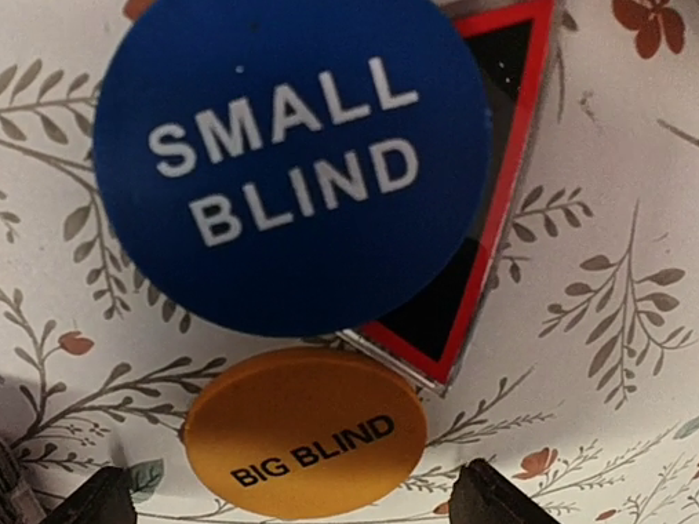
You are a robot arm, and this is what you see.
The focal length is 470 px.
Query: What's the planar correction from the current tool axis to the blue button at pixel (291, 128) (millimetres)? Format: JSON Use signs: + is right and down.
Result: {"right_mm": -1, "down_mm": -78}
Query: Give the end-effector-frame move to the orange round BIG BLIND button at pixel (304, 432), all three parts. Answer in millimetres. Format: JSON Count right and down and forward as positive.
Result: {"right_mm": 2, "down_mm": -20, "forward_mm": 0}
